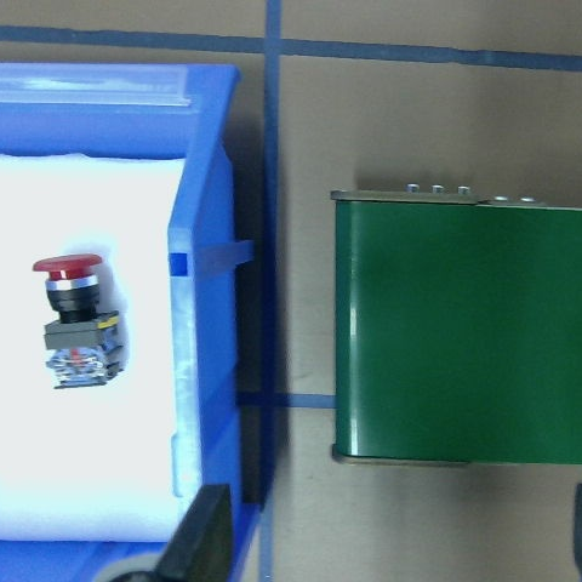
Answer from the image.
Can you tell me how I should move the hand, sideways, vertically and forward or back, to get to the red cap (cm)? Answer: left by 18.6 centimeters / up by 5.4 centimeters / forward by 17.2 centimeters
